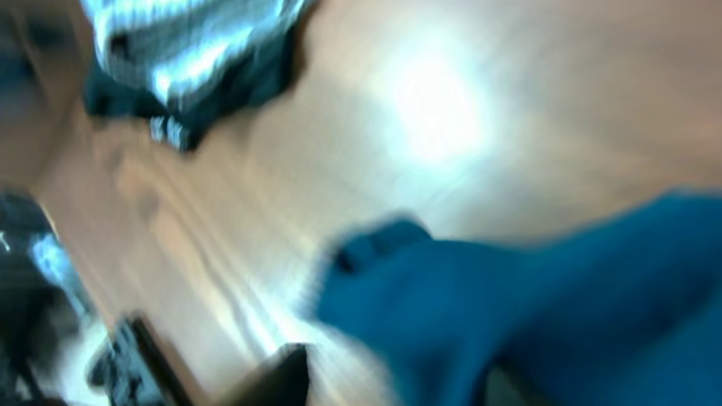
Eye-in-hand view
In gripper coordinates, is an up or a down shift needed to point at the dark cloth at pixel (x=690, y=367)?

down

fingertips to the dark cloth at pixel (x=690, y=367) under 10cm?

no

